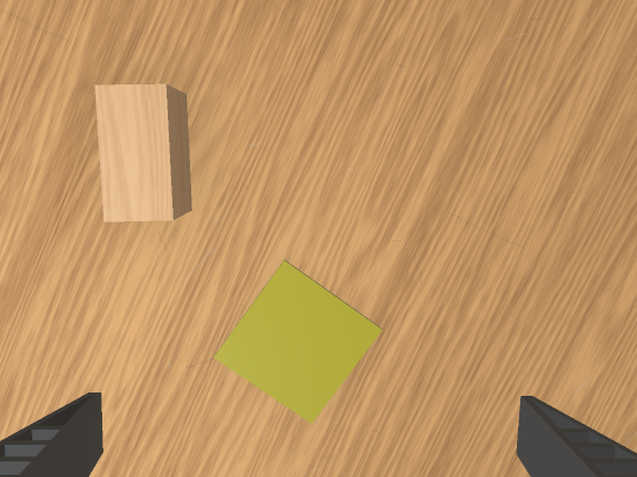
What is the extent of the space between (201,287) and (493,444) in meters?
0.22

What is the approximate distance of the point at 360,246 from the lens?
0.38m

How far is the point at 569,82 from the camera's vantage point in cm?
36.9

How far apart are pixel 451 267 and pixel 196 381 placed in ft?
0.59

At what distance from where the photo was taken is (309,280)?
379 mm

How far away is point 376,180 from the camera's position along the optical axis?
0.38m

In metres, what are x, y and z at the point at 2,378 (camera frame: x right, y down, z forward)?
(-0.202, 0.089, 0.386)

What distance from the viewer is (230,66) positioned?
1.188 feet

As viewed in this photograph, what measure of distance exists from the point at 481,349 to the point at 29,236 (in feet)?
0.97

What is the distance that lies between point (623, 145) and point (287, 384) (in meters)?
0.26

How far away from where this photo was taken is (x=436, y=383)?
0.40 m

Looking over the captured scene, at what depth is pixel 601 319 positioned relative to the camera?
0.39 m

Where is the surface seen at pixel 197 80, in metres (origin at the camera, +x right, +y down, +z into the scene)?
(-0.074, -0.096, 0.363)

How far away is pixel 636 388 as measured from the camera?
0.40 meters

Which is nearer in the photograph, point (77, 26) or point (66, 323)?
point (77, 26)
